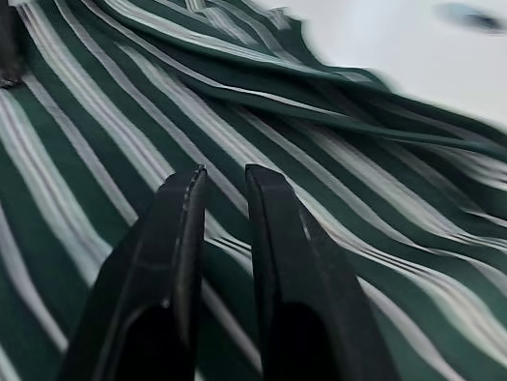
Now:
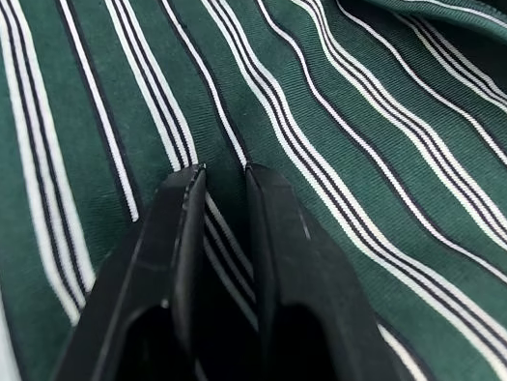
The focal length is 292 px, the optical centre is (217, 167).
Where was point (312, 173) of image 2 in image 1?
hidden
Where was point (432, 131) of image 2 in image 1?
hidden
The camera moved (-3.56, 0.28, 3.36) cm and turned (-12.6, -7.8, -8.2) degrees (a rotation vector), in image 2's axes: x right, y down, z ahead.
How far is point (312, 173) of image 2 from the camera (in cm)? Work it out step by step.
In image 1: hidden, so can't triangulate
Estimated depth: about 10.2 cm
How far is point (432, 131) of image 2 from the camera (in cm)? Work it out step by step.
In image 1: hidden, so can't triangulate
Estimated depth: about 10.9 cm
